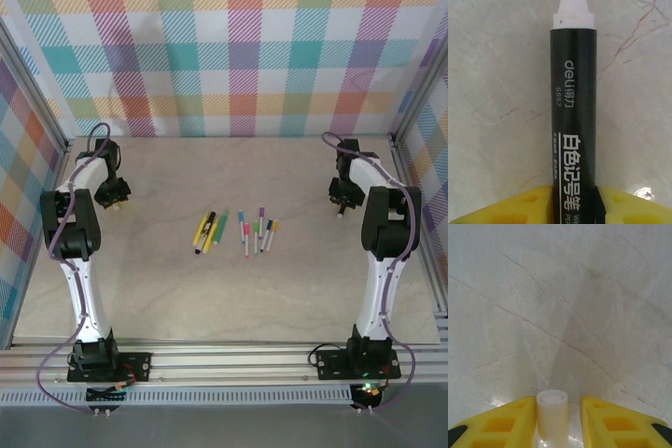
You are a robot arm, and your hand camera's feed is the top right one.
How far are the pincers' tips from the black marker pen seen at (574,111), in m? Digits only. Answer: 0.039
